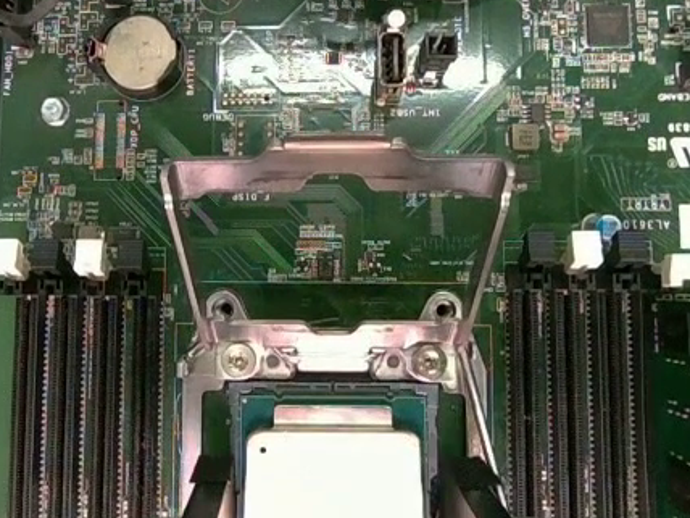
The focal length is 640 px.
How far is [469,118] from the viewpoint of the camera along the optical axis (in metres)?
0.17

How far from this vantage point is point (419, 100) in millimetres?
167

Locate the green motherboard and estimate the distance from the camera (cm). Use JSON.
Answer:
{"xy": [592, 158], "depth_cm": 16.7}

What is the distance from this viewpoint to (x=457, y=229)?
0.542ft

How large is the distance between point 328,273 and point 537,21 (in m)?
0.09

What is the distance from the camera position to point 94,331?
159 millimetres

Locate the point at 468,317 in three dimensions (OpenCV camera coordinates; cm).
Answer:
(3.1, 1.4, 16.3)

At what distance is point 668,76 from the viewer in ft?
0.55

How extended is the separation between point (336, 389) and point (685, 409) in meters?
0.08

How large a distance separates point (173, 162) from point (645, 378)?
0.13 meters

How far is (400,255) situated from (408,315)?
1.5 centimetres

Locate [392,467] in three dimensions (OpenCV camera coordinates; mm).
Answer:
(11, 49, 154)

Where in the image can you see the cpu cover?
(332, 165)

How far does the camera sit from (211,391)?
160 millimetres

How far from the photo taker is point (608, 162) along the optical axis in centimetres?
16.7

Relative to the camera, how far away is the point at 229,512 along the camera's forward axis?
138mm
